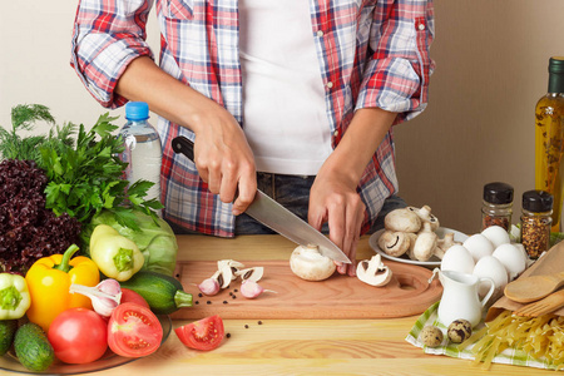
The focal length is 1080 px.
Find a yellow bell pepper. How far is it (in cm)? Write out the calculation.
Pixel: (58, 285)
Edges: (28, 317), (84, 257)
Size in pixels = sqrt((84 - 28)**2 + (317 - 257)**2) = 82 px
Physical size ~ 10.2 cm
Distance = focal length * physical size / size in pixels = 1080 * 10.2 / 82 = 134.3 cm
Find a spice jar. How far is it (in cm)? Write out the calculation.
Pixel: (537, 222)
Edges: (534, 257), (538, 191)
Size in pixels = sqrt((538 - 534)**2 + (257 - 191)**2) = 66 px
Physical size ~ 9.6 cm
Distance = focal length * physical size / size in pixels = 1080 * 9.6 / 66 = 157.1 cm
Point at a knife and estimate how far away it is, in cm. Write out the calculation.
Pixel: (276, 214)
Edges: (172, 141), (350, 262)
Size in pixels = sqrt((350 - 172)**2 + (262 - 141)**2) = 215 px
Physical size ~ 31.1 cm
Distance = focal length * physical size / size in pixels = 1080 * 31.1 / 215 = 156.2 cm
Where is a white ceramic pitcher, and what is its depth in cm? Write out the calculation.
Pixel: (461, 296)
Edges: (438, 268), (476, 323)
Size in pixels = sqrt((476 - 438)**2 + (323 - 268)**2) = 67 px
Physical size ~ 8.6 cm
Distance = focal length * physical size / size in pixels = 1080 * 8.6 / 67 = 138.6 cm
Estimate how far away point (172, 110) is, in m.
1.65
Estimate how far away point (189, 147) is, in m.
1.64
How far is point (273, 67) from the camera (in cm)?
172.2
